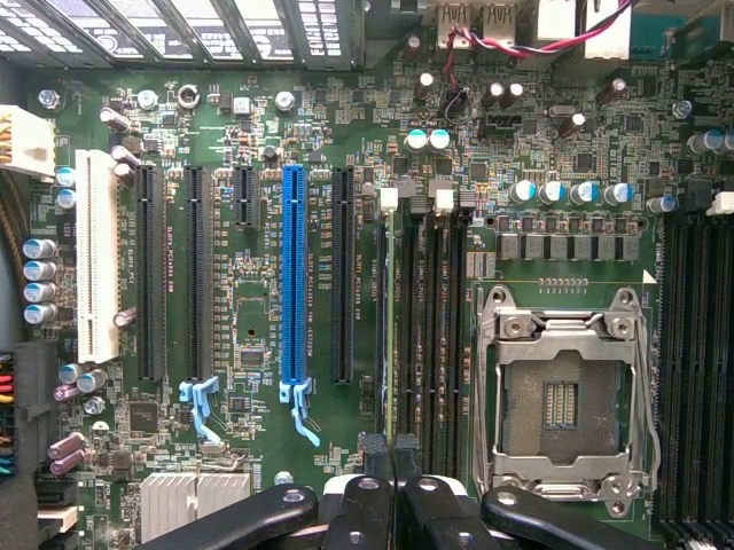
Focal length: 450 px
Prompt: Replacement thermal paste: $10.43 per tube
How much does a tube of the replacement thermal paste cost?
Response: A tube costs $10.43.

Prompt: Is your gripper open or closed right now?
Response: Closed, or nearly so.

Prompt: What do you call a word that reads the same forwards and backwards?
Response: It is called a palindrome.

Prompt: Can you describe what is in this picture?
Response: Black gripper fingers reach in over a green computer motherboard with an empty processor socket, memory slots, and white, black and blue expansion slots.

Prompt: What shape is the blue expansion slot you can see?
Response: It is a long, thin rectangle.

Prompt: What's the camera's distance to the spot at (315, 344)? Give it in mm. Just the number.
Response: 198

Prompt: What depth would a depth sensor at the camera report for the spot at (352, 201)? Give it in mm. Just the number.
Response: 189

